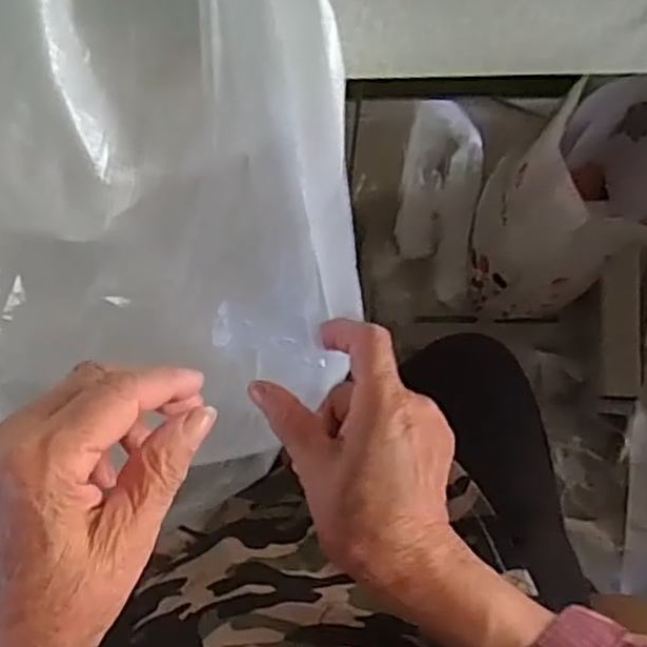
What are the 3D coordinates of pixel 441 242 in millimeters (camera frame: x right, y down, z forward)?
(153, -97, 1054)

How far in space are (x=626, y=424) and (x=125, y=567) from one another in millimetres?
866

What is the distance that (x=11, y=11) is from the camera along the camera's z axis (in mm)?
341

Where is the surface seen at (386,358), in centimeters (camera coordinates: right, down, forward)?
(2.8, 1.9, 35.3)

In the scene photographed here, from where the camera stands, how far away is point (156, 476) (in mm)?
255

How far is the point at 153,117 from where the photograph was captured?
376 mm

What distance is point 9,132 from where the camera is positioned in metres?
0.359

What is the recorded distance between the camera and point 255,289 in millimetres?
403

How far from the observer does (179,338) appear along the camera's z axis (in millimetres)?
415

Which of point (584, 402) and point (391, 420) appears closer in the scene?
point (391, 420)

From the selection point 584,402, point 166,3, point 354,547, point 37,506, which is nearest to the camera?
point 37,506

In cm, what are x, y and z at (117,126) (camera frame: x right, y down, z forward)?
(-9.9, -8.8, 36.9)

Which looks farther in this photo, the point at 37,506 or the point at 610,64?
the point at 610,64

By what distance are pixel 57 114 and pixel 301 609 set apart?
0.267 metres

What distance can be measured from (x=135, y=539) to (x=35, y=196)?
0.202 metres

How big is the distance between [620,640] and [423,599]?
3.94 inches

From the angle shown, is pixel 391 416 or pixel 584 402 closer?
pixel 391 416

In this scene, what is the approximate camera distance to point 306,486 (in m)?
0.351

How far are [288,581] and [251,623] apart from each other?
0.057 metres

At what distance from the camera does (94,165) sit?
0.366 meters

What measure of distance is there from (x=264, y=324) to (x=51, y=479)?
0.190 meters

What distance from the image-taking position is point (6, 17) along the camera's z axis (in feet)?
1.122

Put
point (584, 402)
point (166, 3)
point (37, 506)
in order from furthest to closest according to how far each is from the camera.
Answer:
point (584, 402), point (166, 3), point (37, 506)
